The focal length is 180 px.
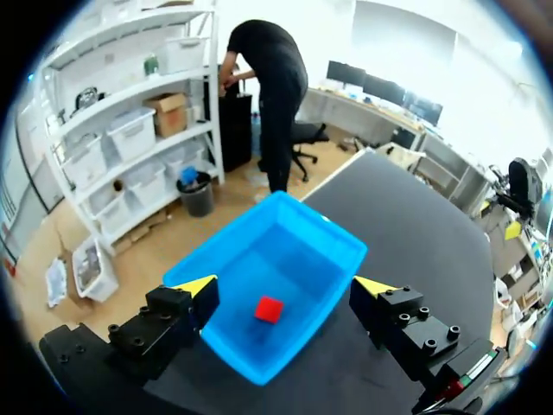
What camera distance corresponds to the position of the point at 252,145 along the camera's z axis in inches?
69.62

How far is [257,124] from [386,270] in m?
1.742

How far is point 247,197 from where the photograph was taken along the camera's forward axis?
1.445 m

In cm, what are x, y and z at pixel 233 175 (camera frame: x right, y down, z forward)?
(-46.8, -33.0, 161.9)

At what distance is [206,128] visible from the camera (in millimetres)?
1069

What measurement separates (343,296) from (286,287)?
0.093m

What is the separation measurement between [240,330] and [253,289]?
67 millimetres

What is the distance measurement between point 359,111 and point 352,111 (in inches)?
4.75

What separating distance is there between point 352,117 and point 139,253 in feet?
10.646

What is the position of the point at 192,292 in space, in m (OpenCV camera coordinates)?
(-0.046, 0.041, 0.077)

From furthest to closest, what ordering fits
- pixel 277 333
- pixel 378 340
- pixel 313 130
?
1. pixel 313 130
2. pixel 277 333
3. pixel 378 340

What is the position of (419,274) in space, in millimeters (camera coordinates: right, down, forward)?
(283, 131, 288)

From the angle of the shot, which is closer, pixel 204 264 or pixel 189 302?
pixel 189 302

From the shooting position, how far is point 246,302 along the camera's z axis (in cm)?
23.6

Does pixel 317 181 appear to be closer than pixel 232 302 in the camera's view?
No

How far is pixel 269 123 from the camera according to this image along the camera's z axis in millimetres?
908

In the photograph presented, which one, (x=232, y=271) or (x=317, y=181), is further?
(x=317, y=181)

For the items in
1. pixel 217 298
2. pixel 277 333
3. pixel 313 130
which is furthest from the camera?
pixel 313 130

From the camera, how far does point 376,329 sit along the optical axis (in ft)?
0.221

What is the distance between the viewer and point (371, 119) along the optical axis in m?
2.373

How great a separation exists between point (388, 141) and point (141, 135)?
301.5 centimetres

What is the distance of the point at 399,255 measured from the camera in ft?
1.049

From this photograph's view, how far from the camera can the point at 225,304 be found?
0.228 m
